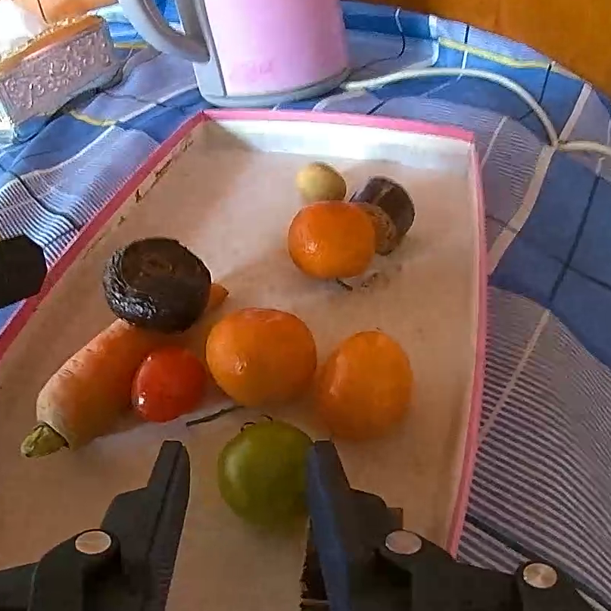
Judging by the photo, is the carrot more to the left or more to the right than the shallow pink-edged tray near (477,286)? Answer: Left
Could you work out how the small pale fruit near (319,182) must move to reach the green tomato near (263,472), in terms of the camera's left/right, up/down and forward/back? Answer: 3.5 cm left, then 12.3 cm down, then 10.4 cm back
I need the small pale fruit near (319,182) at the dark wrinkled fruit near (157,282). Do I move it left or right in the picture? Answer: Left
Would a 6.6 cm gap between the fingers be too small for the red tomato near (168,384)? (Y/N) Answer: N
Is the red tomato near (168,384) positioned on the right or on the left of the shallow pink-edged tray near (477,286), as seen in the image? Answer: Left
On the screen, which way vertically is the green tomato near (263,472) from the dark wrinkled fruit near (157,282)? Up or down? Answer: Down
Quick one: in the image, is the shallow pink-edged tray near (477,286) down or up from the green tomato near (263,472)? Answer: Up
